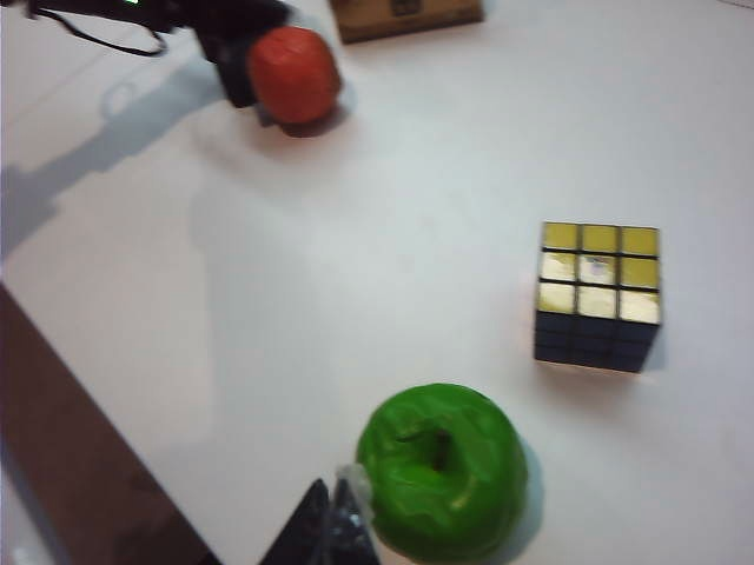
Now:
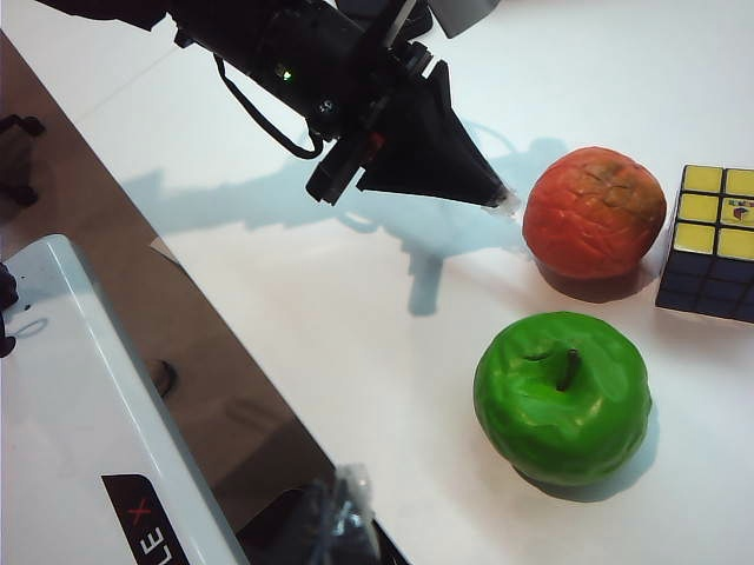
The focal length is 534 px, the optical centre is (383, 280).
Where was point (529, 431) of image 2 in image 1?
[405, 521]
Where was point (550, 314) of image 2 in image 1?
[423, 388]
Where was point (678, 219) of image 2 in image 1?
[541, 278]
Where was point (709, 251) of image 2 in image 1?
[571, 310]
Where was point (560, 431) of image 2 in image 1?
[433, 519]
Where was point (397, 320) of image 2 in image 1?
[284, 394]
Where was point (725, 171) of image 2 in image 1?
[581, 227]
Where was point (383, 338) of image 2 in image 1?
[270, 415]
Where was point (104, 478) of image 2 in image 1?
out of view
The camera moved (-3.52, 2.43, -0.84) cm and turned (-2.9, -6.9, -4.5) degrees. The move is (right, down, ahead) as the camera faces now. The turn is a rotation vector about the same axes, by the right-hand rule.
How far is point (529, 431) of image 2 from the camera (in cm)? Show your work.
Match in image 1: (405, 521)
Lens distortion: small
Without the rotation = (405, 521) rotated by (2.9, 6.9, 4.5) degrees = (451, 495)
Disparity in x = 451 - 529 = -78 px
Pixels from centre = 451 - 383 = 68 px
Depth = (focal length * move right - pixels from centre * move ahead) / disparity = (534 * (-3.52) - 68 * (-0.84)) / (-78) = (-1879.68 - (-57.12)) / (-78) = -1822.56 / (-78) = 23.4 cm
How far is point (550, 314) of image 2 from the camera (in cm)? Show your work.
Match in image 1: (423, 388)
Lens distortion: small
Without the rotation = (423, 388) rotated by (2.9, 6.9, 4.5) degrees = (480, 367)
Disparity in x = 480 - 550 = -70 px
Pixels from centre = 480 - 383 = 97 px
Depth = (focal length * move right - pixels from centre * move ahead) / disparity = (534 * (-3.52) - 97 * (-0.84)) / (-70) = (-1879.68 - (-81.48)) / (-70) = -1798.2 / (-70) = 25.7 cm
